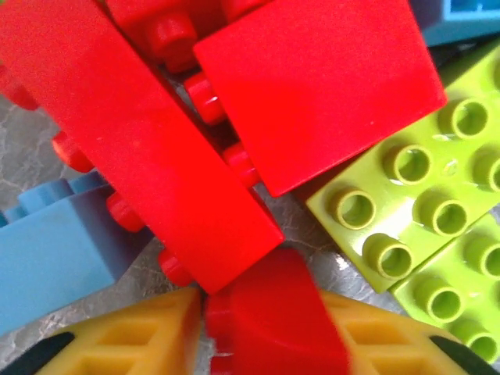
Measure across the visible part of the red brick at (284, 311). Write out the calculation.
True size ~ 2.4 cm
Edges: (206, 311), (327, 311)
Size in the image = 327 - 206 = 121 px
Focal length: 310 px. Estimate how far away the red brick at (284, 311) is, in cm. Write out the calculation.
Distance = focal length * true size / size in the image = 310 * 2.4 / 121 = 6.1 cm
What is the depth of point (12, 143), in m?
0.08
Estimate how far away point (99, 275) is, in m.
0.06
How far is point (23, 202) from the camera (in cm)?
6.0
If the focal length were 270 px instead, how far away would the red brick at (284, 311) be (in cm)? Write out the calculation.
Distance = focal length * true size / size in the image = 270 * 2.4 / 121 = 5.4 cm
